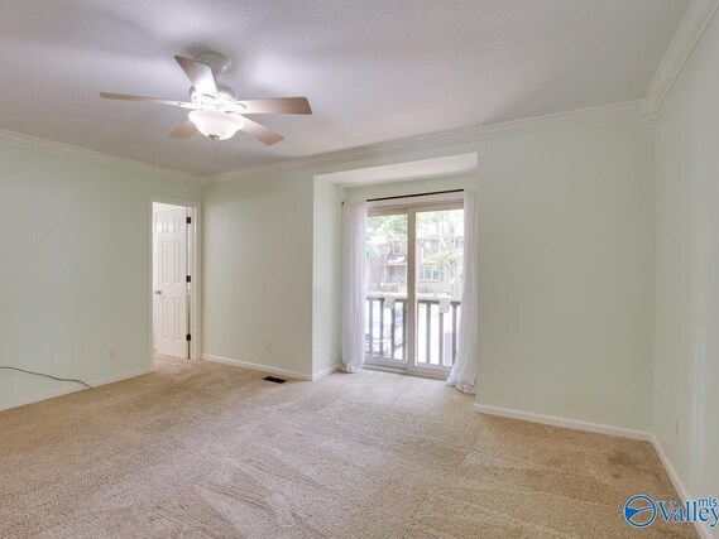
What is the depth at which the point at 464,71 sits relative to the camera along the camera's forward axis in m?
2.27

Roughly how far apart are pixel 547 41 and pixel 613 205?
1441 millimetres

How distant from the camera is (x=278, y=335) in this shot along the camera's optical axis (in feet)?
14.3

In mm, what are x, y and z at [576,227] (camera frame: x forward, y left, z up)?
(2972, -1665, 321)

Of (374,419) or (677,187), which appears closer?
(677,187)

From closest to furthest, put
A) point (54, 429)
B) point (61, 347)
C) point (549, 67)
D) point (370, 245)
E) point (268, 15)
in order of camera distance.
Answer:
point (268, 15)
point (549, 67)
point (54, 429)
point (61, 347)
point (370, 245)

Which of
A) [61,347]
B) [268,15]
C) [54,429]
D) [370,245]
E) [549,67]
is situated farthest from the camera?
[370,245]

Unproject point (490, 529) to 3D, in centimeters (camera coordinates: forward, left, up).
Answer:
(187, -64, -127)

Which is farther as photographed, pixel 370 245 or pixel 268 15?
pixel 370 245

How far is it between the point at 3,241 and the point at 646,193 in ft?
17.0

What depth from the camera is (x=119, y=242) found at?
13.2 ft

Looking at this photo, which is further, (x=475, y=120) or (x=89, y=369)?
(x=89, y=369)

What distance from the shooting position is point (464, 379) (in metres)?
3.92

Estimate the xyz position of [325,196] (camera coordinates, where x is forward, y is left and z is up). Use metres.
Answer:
(4.37, 0.41, 0.86)

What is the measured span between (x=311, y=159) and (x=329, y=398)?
8.20 ft

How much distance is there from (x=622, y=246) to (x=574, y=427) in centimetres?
143

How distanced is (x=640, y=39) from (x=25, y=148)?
15.3 ft

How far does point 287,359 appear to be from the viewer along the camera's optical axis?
14.2ft

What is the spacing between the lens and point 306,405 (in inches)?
134

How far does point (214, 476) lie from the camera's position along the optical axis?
2.26m

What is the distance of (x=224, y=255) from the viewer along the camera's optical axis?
4.76 metres

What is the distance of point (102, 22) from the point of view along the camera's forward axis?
1.72m

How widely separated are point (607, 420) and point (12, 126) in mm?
5300
